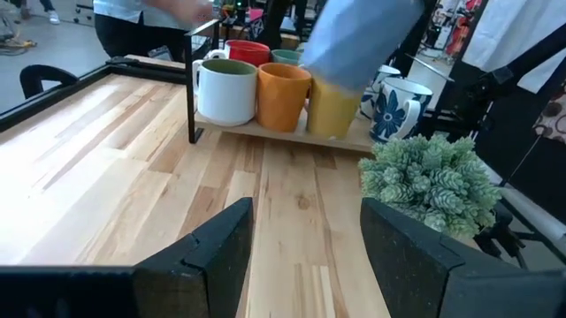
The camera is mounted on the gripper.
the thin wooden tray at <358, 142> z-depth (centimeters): 51.7
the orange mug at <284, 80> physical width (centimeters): 7.9
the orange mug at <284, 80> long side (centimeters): 12.0
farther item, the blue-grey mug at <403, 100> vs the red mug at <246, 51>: red mug
